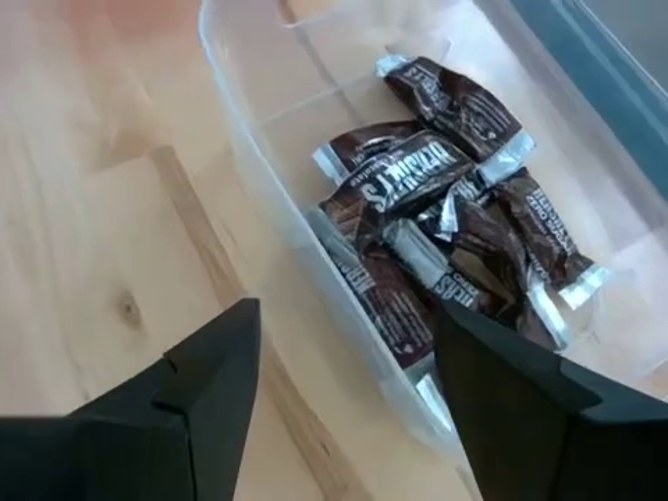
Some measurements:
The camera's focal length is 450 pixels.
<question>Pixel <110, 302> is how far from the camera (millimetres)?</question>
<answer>189 millimetres.</answer>
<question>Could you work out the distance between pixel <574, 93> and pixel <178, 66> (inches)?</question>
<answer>8.8 inches.</answer>
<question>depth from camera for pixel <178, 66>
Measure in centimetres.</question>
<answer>23.1 centimetres.</answer>
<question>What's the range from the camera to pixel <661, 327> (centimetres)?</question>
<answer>23.1 centimetres.</answer>
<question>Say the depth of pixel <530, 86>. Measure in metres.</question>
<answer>0.266 metres.</answer>
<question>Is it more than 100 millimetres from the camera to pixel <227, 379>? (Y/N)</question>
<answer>N.</answer>
